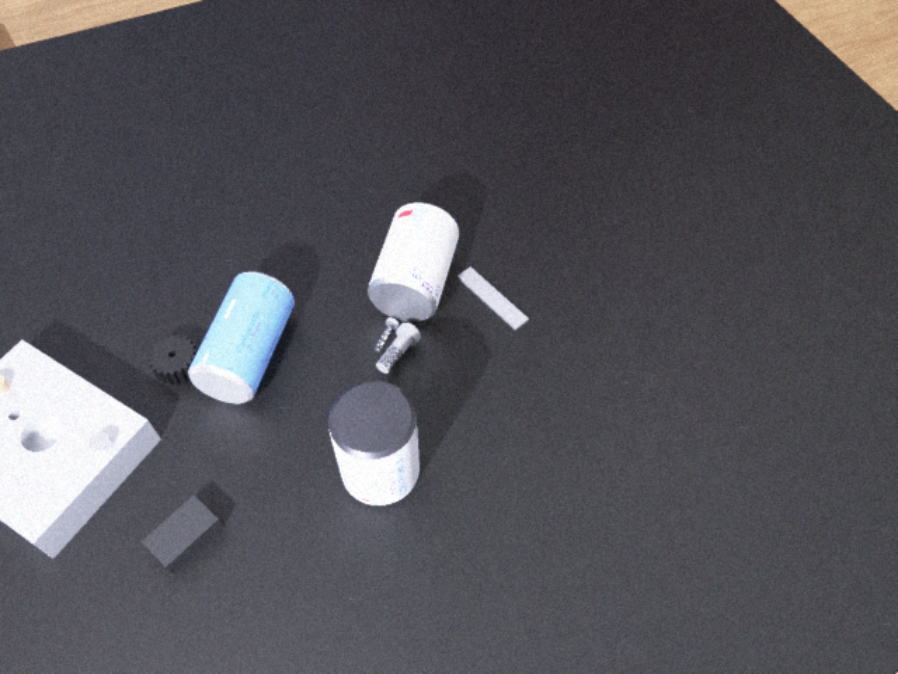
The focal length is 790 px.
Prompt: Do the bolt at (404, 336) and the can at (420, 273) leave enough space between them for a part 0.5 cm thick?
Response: yes

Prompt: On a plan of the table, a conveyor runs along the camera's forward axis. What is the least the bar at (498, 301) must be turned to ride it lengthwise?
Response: about 42 deg

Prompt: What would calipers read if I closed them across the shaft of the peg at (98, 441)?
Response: about 1.8 cm

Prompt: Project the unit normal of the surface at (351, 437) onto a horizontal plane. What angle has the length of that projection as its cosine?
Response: about 89 deg

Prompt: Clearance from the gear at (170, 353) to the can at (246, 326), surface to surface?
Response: about 1.1 cm

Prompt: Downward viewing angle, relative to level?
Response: about 57 deg

